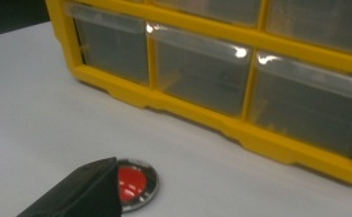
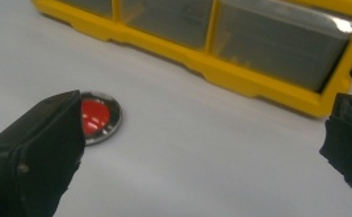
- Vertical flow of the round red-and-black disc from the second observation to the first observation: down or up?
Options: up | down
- down
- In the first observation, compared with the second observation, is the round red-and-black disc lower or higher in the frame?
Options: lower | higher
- lower
